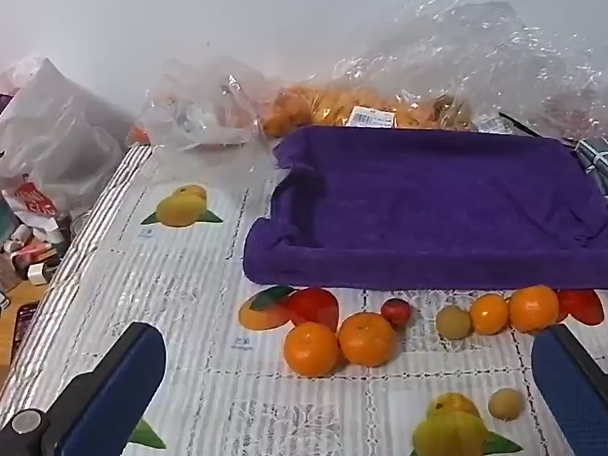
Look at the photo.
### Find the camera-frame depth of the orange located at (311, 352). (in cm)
29.3

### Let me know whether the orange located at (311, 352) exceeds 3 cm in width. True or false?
true

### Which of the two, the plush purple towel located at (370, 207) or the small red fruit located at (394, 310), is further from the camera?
plush purple towel

